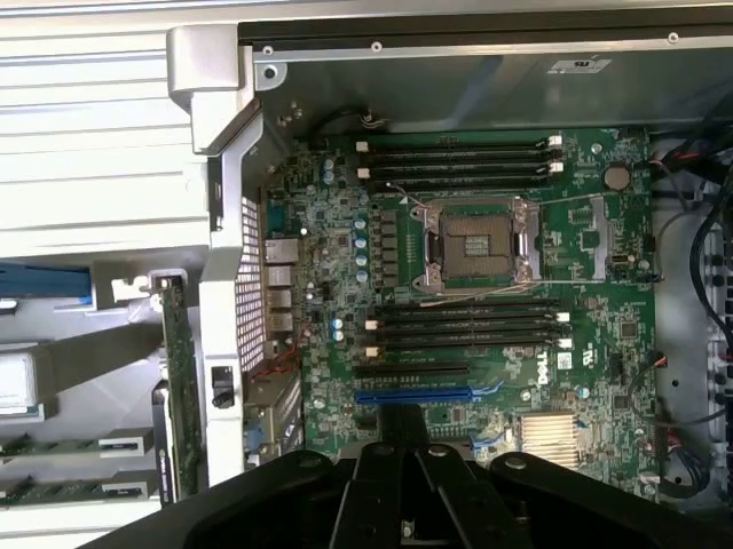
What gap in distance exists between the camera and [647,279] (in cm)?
35.5

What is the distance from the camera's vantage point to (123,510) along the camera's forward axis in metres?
0.39

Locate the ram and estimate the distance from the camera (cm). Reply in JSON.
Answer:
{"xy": [75, 443], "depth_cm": 37.0}

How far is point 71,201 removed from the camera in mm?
383

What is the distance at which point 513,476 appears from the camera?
0.316ft

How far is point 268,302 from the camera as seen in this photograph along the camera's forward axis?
0.34 metres

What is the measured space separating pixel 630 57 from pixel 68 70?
1.395ft

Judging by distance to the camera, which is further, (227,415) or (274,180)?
(274,180)

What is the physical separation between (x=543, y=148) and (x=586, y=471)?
0.857ft

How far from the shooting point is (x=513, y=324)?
35.6cm

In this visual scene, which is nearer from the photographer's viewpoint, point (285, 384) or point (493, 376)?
point (285, 384)

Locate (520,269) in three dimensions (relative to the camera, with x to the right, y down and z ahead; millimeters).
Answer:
(121, -8, 353)

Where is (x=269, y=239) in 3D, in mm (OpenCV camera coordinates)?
(-70, -30, 332)

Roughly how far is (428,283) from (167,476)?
23.1cm

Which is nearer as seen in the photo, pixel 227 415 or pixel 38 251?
pixel 227 415

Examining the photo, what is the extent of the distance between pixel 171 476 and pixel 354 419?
0.14 metres

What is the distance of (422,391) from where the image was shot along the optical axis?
0.35 metres

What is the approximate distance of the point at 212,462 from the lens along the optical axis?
210 mm
